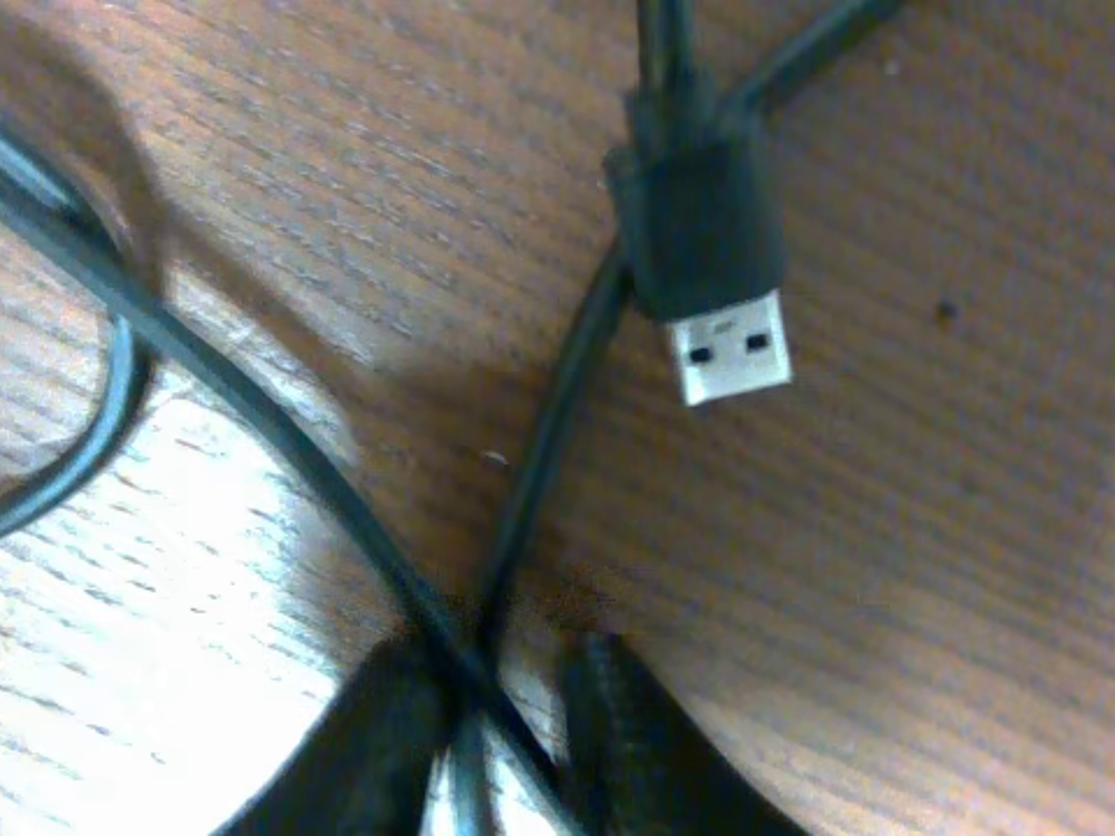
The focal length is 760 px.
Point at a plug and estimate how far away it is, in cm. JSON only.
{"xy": [688, 175], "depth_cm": 7.5}
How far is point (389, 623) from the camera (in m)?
0.093
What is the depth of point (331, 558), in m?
0.091
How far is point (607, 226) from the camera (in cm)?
8.4
